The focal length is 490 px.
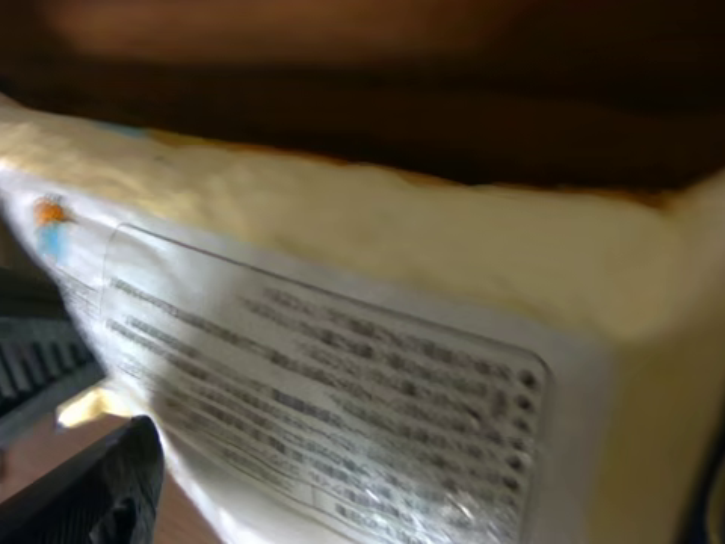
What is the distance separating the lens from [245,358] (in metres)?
0.086

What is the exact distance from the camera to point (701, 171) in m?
0.081

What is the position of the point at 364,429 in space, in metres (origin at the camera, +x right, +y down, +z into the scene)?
(0.000, 0.025, 0.077)

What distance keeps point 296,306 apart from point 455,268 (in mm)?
26

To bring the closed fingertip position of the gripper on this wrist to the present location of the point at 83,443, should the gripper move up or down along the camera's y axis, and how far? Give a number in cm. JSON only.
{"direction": "down", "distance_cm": 5.1}

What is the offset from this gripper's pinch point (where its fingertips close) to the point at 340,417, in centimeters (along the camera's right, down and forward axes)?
(-0.4, -1.1, -1.6)

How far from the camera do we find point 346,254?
74 mm

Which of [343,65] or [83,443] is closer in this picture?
[343,65]

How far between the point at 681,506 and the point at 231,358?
0.234 feet

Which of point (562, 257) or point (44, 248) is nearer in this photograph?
point (562, 257)

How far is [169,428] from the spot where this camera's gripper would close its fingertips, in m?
0.043

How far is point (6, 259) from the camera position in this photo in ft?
0.734

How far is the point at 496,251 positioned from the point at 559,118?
0.127 ft

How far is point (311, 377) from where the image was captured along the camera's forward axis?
80mm

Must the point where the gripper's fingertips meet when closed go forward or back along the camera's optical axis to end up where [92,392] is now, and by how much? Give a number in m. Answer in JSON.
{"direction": "forward", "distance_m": 0.080}

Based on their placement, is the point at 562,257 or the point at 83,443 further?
the point at 83,443

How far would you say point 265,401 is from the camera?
8.6cm

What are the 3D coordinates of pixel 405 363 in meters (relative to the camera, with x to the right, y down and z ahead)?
(0.006, 0.013, 0.070)

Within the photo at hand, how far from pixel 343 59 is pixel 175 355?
0.237 ft

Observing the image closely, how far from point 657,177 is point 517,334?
0.152 ft

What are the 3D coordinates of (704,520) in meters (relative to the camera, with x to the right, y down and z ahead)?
(0.043, 0.031, 0.060)

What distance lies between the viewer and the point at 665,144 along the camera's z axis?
0.083 m

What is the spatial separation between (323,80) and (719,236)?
8.4 centimetres

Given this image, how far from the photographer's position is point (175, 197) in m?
0.093

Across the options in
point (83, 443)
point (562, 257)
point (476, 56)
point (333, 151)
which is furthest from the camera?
point (83, 443)

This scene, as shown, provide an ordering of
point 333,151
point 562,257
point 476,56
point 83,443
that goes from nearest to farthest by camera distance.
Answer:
point 562,257 < point 476,56 < point 333,151 < point 83,443

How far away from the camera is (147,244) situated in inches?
3.68
